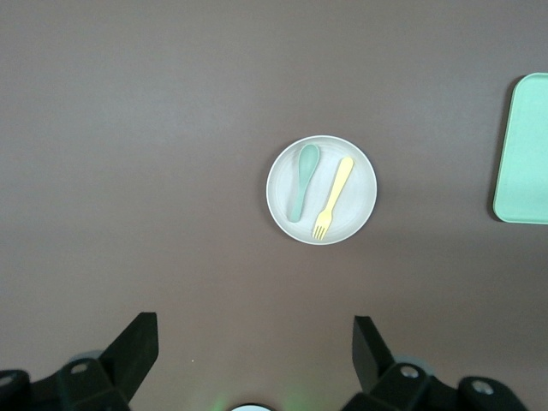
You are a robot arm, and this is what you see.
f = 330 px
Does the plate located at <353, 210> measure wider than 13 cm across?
yes
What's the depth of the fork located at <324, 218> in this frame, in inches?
approximately 24.5 in
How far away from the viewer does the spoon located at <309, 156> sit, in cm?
approximately 59.8 cm
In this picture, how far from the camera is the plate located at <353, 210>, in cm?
approximately 62.3 cm
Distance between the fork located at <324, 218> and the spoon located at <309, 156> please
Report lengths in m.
approximately 0.120 m
